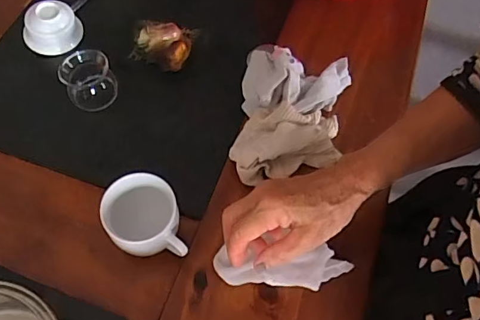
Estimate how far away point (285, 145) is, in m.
0.527
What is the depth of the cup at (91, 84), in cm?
60.8
